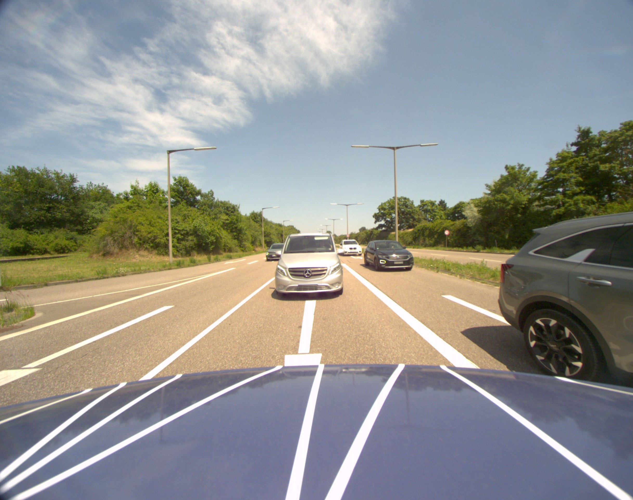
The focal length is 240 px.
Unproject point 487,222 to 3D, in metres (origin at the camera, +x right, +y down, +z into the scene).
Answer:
(20.91, -3.34, 28.39)

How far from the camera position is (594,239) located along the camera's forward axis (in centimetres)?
227

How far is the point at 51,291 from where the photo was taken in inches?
395

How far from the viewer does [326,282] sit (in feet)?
19.8

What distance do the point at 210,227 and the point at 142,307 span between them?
2255 centimetres

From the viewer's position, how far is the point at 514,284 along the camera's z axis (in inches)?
113

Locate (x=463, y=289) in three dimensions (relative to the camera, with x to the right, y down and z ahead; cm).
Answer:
(469, 127, 746)

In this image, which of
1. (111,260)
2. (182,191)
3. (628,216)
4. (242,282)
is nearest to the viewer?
(242,282)

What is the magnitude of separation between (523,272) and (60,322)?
360 inches

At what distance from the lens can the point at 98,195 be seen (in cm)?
4557

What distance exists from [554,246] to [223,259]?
2518 cm

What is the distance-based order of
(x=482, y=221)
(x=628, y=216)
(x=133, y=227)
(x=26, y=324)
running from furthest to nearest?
(x=482, y=221) → (x=133, y=227) → (x=628, y=216) → (x=26, y=324)

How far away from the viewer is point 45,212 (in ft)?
120

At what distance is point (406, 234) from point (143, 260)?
155ft

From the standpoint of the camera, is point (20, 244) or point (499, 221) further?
point (20, 244)

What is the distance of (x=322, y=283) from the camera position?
603 centimetres

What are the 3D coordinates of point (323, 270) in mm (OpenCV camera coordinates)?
(204, 529, 6198)

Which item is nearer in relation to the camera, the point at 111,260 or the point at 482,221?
the point at 111,260

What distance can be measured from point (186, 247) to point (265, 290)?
1976cm

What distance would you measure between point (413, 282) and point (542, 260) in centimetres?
630

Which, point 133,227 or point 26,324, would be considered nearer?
point 26,324

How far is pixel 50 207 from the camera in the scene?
129 feet

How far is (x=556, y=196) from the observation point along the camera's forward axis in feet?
64.6
